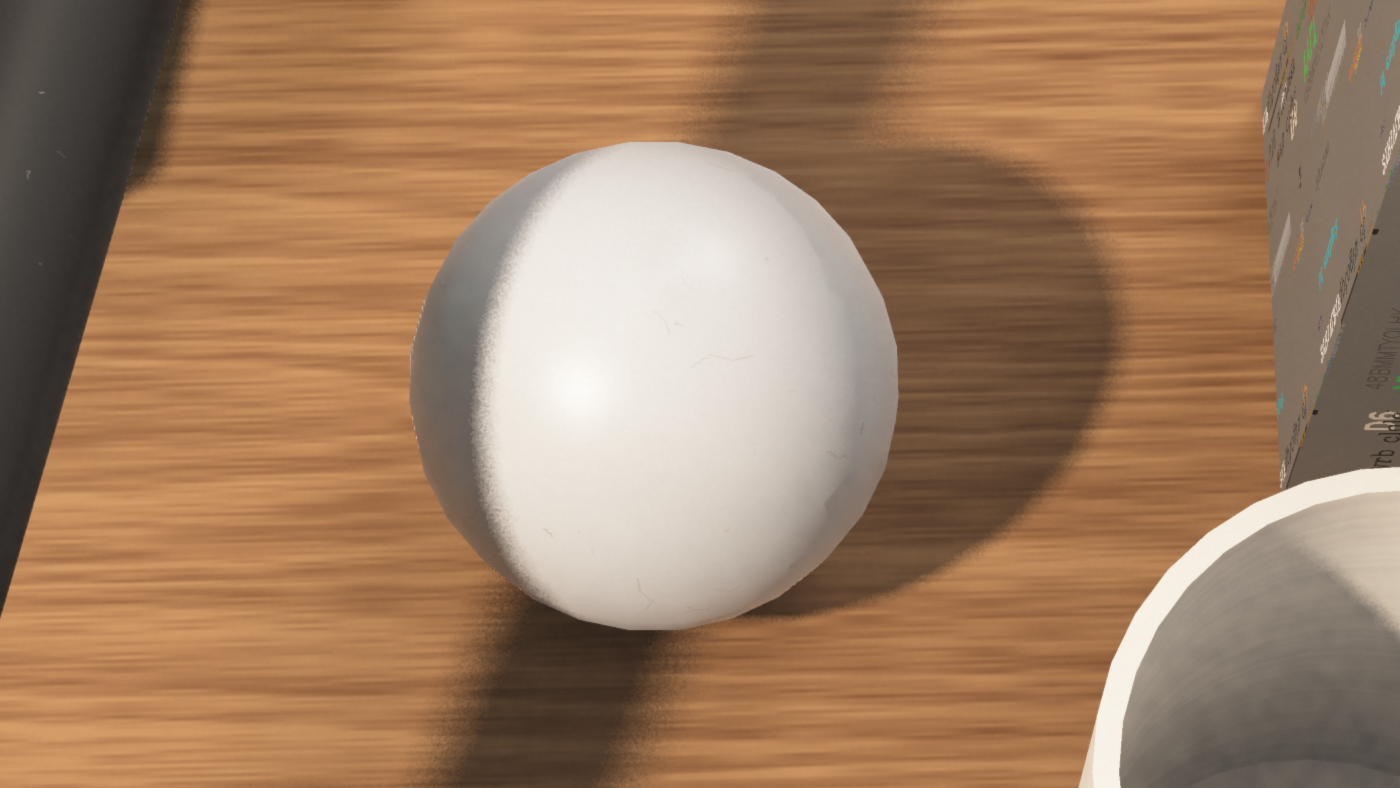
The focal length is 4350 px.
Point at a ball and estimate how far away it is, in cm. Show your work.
Pixel: (653, 385)
Edge pixels: (410, 385), (897, 385)
Size in pixels = 897 - 410 = 487 px
Actual size ≈ 6.5 cm
Distance from the camera = focal length * actual size / size in pixels = 4350 * 6.5 / 487 = 58.1 cm
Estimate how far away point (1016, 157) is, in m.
0.645
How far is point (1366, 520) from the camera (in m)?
0.521
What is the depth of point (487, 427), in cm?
56.9
